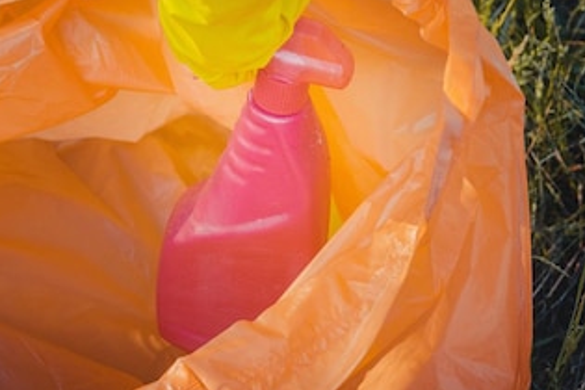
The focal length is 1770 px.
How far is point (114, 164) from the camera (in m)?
1.420
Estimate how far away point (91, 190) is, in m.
1.409
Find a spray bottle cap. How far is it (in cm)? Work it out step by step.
Pixel: (303, 69)
Endpoints: (257, 104), (338, 39)
Apparent span = √((338 − 257)² + (104 − 39)²) = 104 px
Actual span ≈ 6.9 cm
Depth = focal length × actual span ÷ apparent span = 1770 × 6.9 ÷ 104 = 117.4 cm
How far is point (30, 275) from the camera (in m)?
1.320
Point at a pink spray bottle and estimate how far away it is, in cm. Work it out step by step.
Pixel: (253, 201)
Endpoints: (186, 350), (331, 34)
Apparent span = √((331 − 186)² + (350 − 34)²) = 348 px
Actual span ≈ 24.6 cm
Depth = focal length × actual span ÷ apparent span = 1770 × 24.6 ÷ 348 = 125.1 cm
